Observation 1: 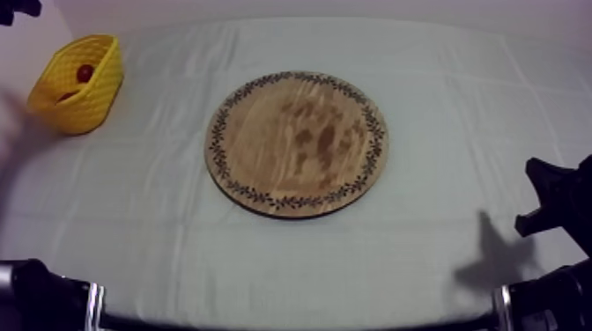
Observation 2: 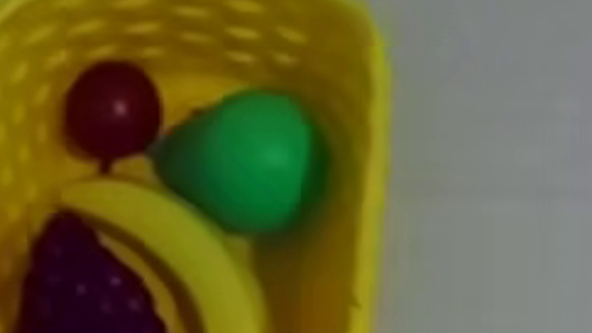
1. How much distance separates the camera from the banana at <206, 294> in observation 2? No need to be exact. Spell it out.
Forty-one centimetres
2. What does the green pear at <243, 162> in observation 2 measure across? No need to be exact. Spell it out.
Seven centimetres
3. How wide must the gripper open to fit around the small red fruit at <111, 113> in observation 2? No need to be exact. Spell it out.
Five centimetres
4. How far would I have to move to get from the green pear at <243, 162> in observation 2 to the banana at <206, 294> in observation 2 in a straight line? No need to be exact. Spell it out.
Six centimetres
